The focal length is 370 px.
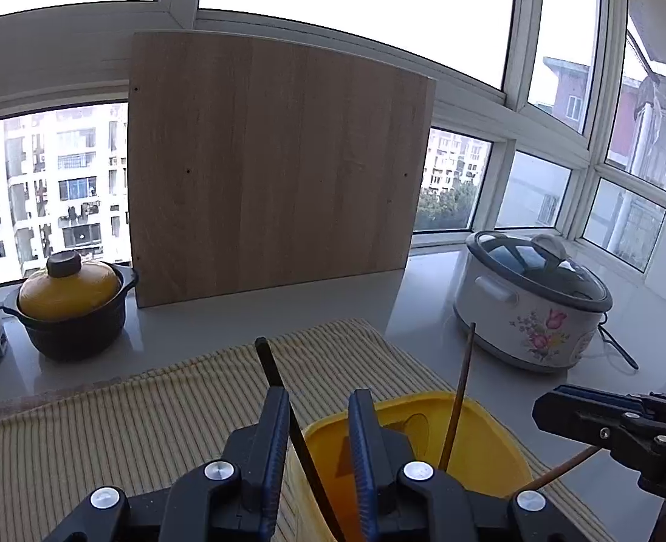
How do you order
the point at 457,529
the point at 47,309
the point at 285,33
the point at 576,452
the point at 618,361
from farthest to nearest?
1. the point at 618,361
2. the point at 285,33
3. the point at 576,452
4. the point at 47,309
5. the point at 457,529

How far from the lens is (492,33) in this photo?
851mm

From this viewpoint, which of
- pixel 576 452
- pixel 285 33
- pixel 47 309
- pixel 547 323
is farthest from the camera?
pixel 285 33

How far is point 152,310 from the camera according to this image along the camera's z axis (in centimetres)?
53.1

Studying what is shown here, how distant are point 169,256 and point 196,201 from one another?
9.2 centimetres

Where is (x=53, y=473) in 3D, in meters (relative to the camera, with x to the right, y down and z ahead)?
(-0.270, 0.190, 0.247)

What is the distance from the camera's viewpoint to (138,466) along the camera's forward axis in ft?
0.95

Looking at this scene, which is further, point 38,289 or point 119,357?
point 119,357

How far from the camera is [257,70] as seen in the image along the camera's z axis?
1.612 ft

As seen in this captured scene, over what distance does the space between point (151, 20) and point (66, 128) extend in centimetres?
21.0

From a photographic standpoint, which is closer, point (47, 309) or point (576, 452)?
point (47, 309)

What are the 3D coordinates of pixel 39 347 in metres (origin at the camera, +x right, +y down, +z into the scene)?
(-0.383, 0.091, 0.370)

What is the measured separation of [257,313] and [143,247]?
0.20 metres

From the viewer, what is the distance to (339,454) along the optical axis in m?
0.22

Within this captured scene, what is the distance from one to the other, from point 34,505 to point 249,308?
0.43 metres

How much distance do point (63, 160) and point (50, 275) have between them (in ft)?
0.69

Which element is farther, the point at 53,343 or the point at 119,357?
the point at 119,357

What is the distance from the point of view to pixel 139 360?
43.0 centimetres

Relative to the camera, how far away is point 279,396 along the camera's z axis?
10.7 cm

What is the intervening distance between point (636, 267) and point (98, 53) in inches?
76.80

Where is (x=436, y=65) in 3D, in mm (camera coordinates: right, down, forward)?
(246, -488, 766)

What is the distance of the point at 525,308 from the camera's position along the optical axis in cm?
48.2

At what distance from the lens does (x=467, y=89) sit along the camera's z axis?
0.77m
